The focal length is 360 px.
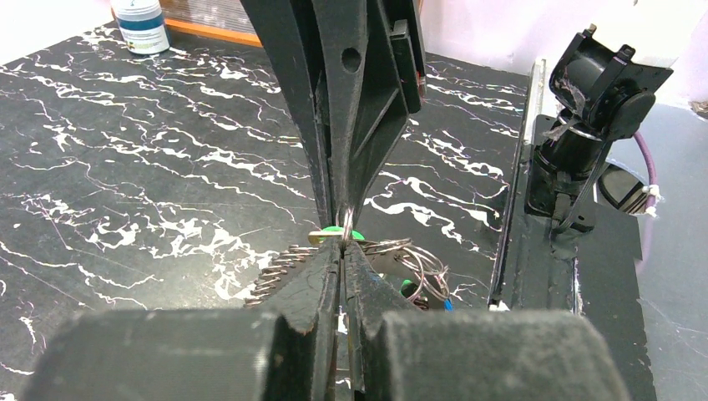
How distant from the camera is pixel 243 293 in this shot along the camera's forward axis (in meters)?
0.297

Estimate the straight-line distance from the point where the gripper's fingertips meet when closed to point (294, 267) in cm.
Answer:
3.3

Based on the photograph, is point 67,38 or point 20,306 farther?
point 67,38

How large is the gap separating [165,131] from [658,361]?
0.531 metres

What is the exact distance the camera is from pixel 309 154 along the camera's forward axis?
163 mm

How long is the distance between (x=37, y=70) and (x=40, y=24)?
0.339 ft

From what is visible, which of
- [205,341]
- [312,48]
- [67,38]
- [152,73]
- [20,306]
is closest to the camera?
[205,341]

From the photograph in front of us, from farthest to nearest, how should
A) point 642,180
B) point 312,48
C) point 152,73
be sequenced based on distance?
point 152,73, point 642,180, point 312,48

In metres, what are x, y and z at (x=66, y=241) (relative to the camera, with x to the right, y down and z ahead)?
(-0.251, 0.033, 0.318)

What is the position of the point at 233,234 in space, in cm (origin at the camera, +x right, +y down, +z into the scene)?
(-10.6, 2.8, 33.6)

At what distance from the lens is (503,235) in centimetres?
36.2

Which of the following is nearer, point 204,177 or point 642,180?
point 204,177

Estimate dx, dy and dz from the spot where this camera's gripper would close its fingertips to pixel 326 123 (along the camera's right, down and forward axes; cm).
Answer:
(-0.7, -5.3, 0.9)

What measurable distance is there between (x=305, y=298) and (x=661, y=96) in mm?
756

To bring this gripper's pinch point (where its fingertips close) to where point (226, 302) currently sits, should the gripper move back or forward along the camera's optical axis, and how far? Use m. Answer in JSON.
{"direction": "forward", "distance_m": 0.141}

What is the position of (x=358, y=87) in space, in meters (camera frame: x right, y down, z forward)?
(0.004, -0.047, 0.145)

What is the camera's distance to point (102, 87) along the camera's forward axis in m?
0.487

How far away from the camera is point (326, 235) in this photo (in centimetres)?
15.8

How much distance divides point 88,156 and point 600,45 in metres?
0.531

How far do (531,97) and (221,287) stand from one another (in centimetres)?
51.2

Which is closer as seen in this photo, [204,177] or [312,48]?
[312,48]

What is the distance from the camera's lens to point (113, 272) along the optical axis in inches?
11.81

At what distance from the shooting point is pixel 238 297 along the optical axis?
0.293 metres

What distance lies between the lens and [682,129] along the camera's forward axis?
0.521m

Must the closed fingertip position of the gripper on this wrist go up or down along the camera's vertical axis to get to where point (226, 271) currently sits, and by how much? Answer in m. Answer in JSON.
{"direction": "down", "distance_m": 0.040}

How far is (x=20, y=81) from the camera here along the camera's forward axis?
19.02 inches

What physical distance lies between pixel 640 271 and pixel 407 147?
0.878ft
